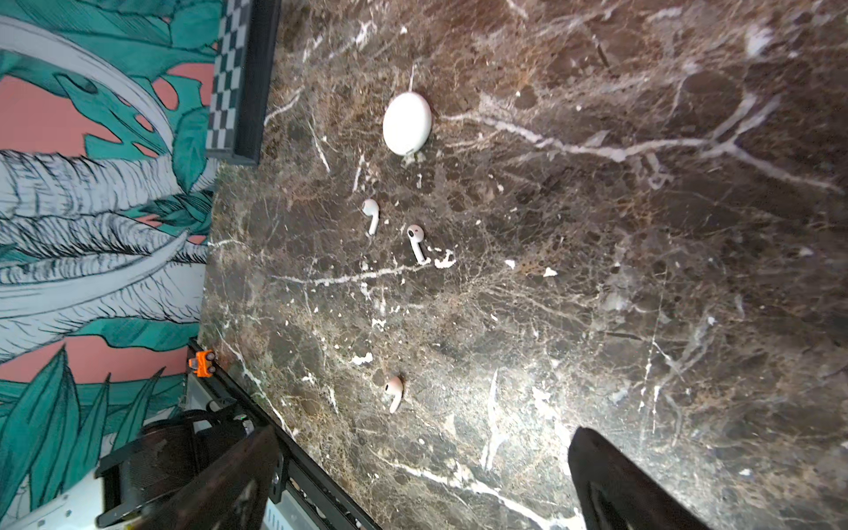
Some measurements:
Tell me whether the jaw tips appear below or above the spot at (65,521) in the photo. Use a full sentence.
In the photo, the jaw tips are above the spot at (65,521).

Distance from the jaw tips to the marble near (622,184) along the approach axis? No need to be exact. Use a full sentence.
Along where the gripper points, the separation between its tips and the marble near (622,184) is 12cm.

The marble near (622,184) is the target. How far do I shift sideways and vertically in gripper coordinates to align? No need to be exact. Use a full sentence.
The sideways and vertical offset from the gripper's axis to the marble near (622,184) is 12cm to the right and 5cm up.

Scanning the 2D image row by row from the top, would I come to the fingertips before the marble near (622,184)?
No.

